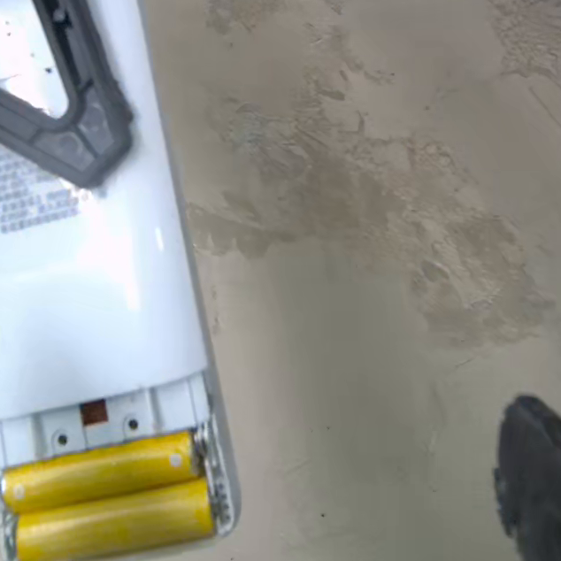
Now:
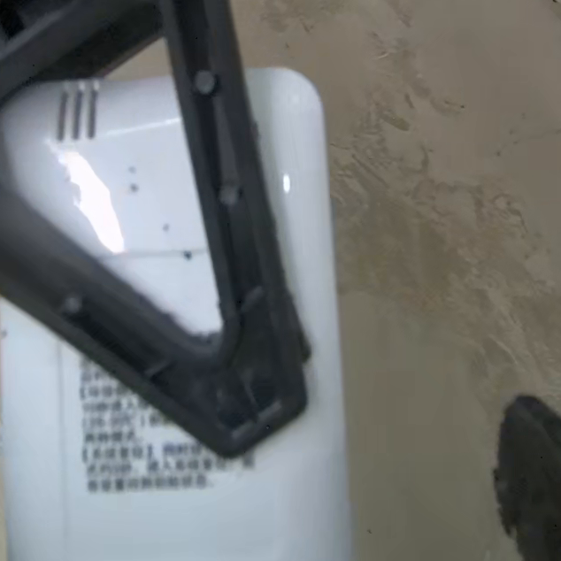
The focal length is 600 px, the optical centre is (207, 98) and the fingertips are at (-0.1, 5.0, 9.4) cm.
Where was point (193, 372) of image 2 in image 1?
[53, 133]
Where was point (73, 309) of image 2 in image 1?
out of view
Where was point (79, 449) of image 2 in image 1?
out of view
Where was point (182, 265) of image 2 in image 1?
[45, 77]
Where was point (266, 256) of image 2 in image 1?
[94, 56]
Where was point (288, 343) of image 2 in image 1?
[116, 110]
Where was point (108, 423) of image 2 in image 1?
[10, 187]
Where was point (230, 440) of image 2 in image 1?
[82, 172]
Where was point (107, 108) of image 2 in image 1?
out of view
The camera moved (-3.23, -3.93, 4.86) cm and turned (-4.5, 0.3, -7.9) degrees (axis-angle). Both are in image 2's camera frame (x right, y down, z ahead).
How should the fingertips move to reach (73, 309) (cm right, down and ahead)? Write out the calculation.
Same point in image 1: out of view, so can't triangulate
Depth by eye ≈ 8.1 cm
Right of the camera ≈ -1.8 cm
Down from the camera ≈ 2.7 cm
From the fingertips = (right, down, depth) − fingertips = (-1.8, 2.7, 8.1) − (-0.1, 5.0, 9.4) = (-1.7, -2.3, -1.3) cm
Would the fingertips close on that exact spot? no
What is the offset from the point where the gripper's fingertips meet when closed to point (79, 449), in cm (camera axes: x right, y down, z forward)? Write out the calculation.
Same point in image 1: out of view, so can't triangulate
Depth by eye ≈ 8.9 cm
Right of the camera ≈ -1.9 cm
Down from the camera ≈ 4.9 cm
From the fingertips = (right, down, depth) − fingertips = (-1.9, 4.9, 8.9) − (-0.1, 5.0, 9.4) = (-1.8, -0.1, -0.5) cm
Would the fingertips close on that exact spot? yes
